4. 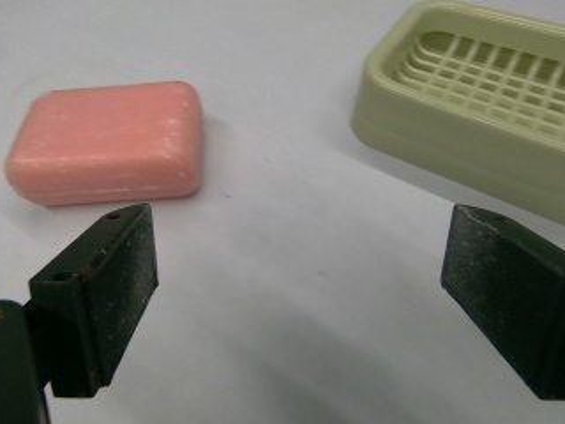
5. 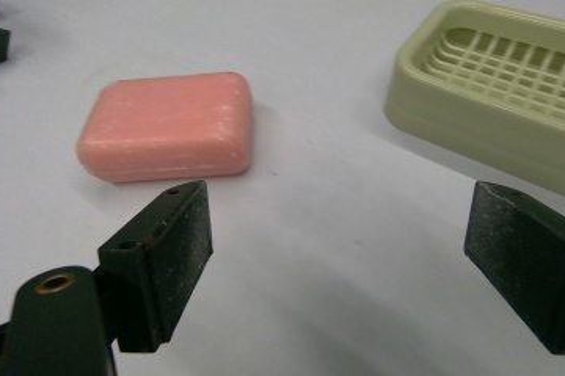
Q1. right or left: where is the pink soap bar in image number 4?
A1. left

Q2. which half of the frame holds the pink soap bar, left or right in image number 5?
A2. left

